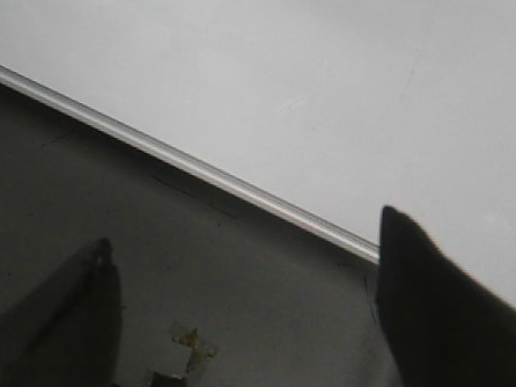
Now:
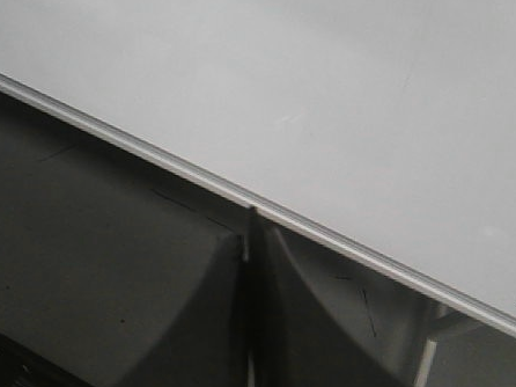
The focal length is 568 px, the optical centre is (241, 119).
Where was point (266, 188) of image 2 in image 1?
[267, 181]
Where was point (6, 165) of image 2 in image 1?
[6, 151]
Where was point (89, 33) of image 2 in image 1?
[88, 23]
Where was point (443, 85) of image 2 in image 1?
[448, 79]
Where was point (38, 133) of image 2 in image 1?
[39, 120]
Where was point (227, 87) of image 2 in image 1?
[228, 79]
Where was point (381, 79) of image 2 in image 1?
[384, 72]
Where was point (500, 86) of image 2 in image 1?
[506, 80]
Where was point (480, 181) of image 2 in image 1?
[484, 176]
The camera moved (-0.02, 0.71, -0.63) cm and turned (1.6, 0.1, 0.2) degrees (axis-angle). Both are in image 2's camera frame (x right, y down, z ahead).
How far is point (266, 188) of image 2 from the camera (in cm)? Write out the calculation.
In image 1: (267, 181)
Lens distortion: small
Without the rotation = (267, 181) rotated by (-1.6, -0.1, -0.2) degrees = (266, 197)
Disparity in y = 197 - 188 = 9 px, too small to triangulate
Estimated depth ≈ 49.2 cm
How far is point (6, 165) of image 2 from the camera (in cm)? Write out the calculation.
In image 1: (6, 151)
Lens distortion: small
Without the rotation = (6, 151) rotated by (-1.6, -0.1, -0.2) degrees = (5, 168)
Disparity in y = 168 - 165 = 3 px, too small to triangulate
Estimated depth ≈ 123.4 cm
